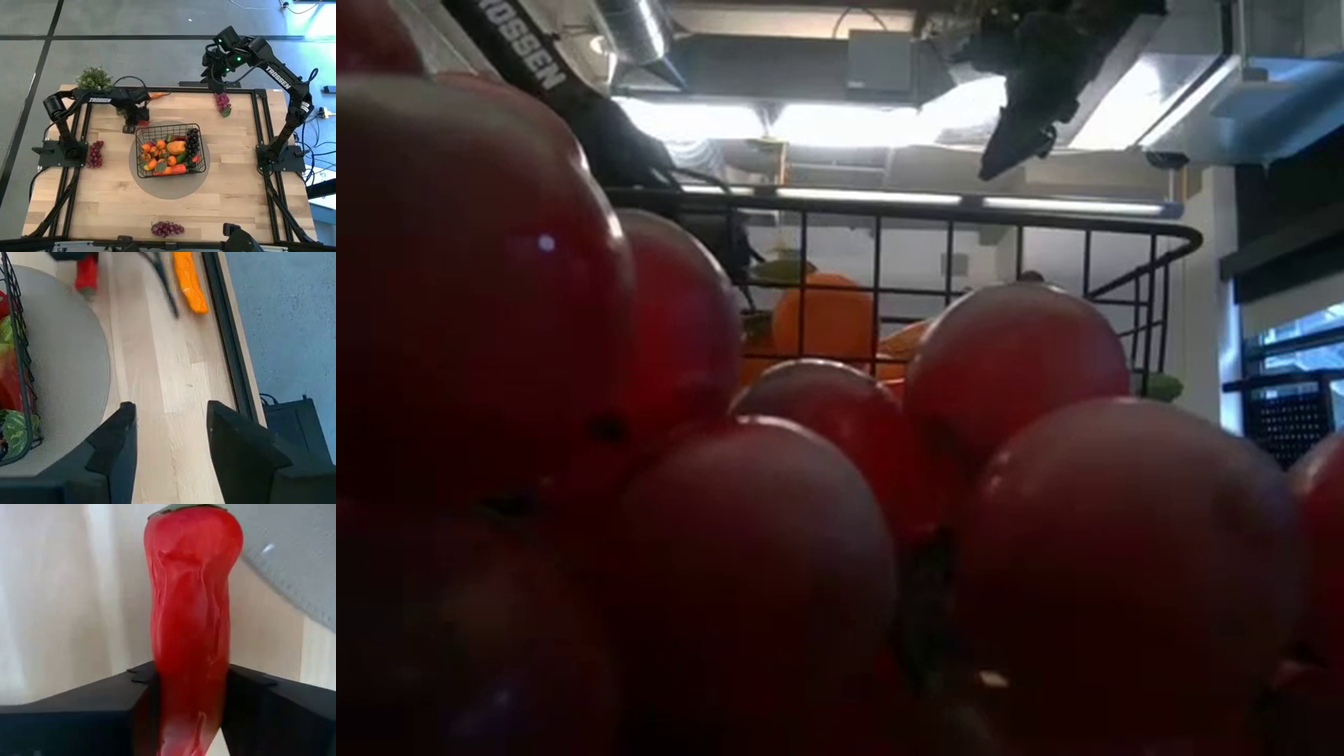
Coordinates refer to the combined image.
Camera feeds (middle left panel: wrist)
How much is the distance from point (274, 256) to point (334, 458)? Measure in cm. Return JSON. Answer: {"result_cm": 96.9}
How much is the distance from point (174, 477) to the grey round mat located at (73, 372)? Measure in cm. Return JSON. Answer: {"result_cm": 20.5}
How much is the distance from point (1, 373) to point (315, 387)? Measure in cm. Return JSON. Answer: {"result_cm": 127.3}
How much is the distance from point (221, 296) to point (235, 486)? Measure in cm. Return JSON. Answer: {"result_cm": 39.2}
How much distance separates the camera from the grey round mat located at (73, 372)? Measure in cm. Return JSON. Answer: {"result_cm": 40.2}
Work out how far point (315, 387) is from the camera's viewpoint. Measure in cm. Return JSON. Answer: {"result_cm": 127.7}
